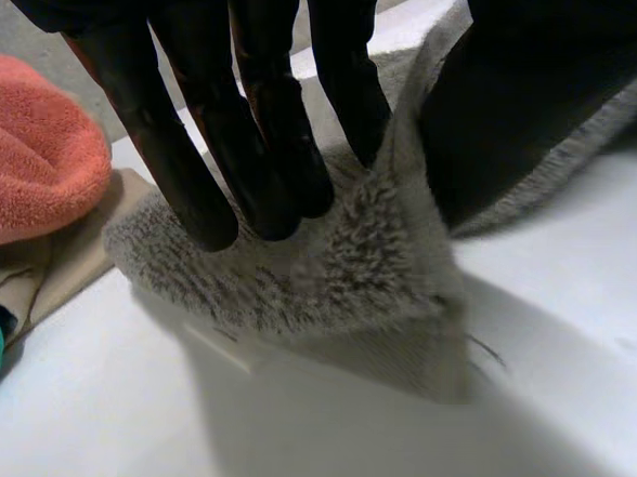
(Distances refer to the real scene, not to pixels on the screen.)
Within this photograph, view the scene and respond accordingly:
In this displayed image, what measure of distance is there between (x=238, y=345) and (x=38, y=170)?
0.18 meters

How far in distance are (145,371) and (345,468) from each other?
0.08m

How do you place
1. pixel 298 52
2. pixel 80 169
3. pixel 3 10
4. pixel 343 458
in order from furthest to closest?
pixel 298 52, pixel 3 10, pixel 80 169, pixel 343 458

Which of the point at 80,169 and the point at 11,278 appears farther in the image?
the point at 80,169

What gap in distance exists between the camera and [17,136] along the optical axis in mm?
252

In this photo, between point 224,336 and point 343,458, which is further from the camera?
point 224,336

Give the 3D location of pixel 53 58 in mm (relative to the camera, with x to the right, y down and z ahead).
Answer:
(-319, -217, 517)

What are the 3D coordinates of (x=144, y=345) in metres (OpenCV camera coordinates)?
(-0.066, 0.041, 0.163)

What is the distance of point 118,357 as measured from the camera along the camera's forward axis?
0.16m

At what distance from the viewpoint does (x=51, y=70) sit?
0.52 metres

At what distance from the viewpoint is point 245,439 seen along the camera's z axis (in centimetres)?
11.9

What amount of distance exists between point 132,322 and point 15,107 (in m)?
0.18

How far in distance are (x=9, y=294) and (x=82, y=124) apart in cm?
12.9

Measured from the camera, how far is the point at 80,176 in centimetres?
25.3

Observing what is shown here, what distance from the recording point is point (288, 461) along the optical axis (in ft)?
0.36

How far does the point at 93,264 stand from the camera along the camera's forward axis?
0.726 ft

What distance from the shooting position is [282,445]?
0.375 ft

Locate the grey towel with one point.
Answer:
(325, 262)
